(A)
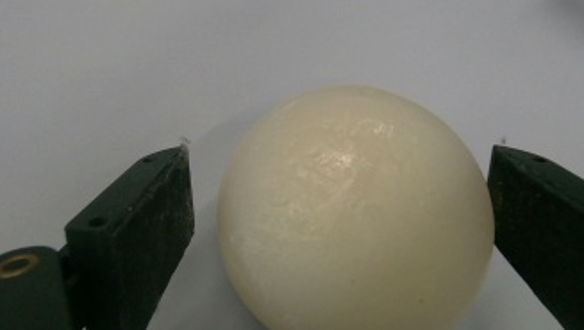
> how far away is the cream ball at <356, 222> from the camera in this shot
roughly 8.2 cm
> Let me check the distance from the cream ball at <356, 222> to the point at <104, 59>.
roughly 11.2 cm
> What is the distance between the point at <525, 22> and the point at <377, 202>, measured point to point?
roughly 12.6 cm
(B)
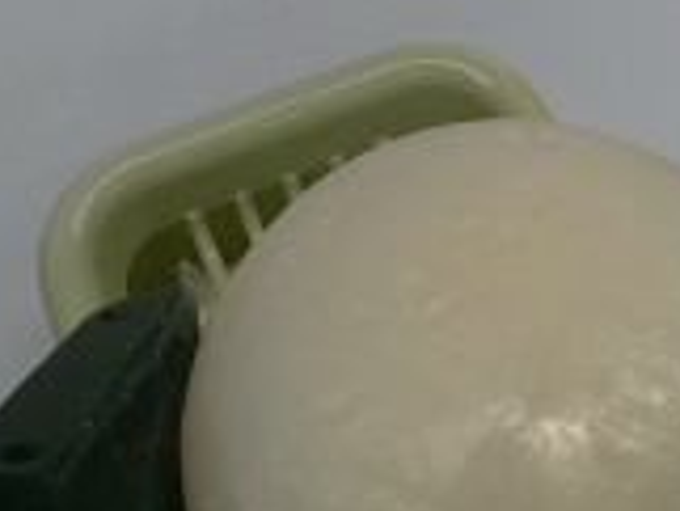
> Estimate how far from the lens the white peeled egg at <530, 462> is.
roughly 7.1 cm
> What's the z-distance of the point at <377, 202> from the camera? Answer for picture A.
roughly 8.3 cm
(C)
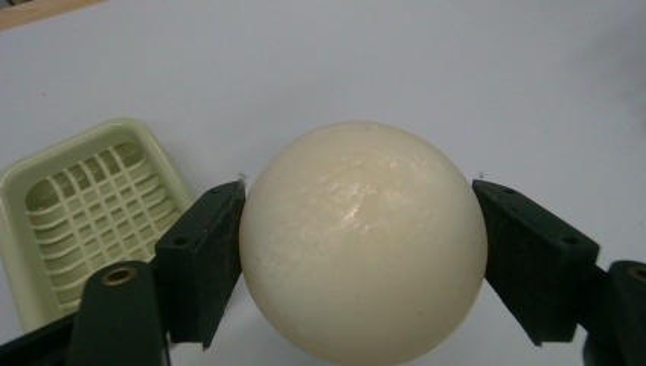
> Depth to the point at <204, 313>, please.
roughly 6.9 cm
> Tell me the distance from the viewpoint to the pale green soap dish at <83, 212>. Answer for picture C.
roughly 18.0 cm
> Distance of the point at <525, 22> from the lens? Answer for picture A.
roughly 15.5 cm
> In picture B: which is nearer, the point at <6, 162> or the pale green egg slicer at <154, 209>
the pale green egg slicer at <154, 209>
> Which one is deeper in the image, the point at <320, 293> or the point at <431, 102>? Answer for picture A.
the point at <431, 102>
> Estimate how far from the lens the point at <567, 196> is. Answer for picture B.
roughly 8.2 cm
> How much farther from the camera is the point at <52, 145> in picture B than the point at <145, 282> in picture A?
11.6 cm
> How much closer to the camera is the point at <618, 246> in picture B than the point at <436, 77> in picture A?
6.3 cm
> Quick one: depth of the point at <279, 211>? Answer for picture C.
roughly 8.0 cm
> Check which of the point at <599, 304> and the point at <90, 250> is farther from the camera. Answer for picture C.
the point at <90, 250>
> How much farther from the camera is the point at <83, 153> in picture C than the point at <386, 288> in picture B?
10.9 cm
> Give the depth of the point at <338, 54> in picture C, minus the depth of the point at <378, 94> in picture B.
12.1 cm
